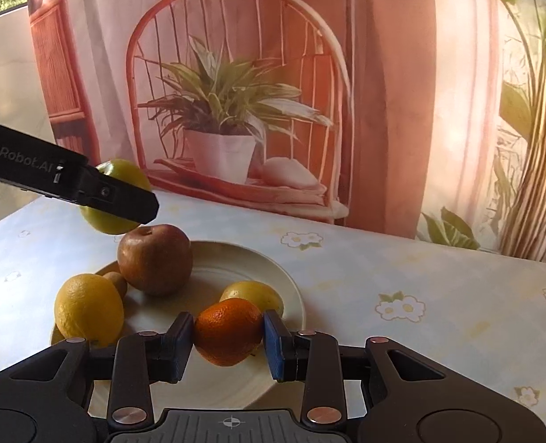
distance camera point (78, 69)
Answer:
55.3 cm.
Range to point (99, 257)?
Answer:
33.5 cm.
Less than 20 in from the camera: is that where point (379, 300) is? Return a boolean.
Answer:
True
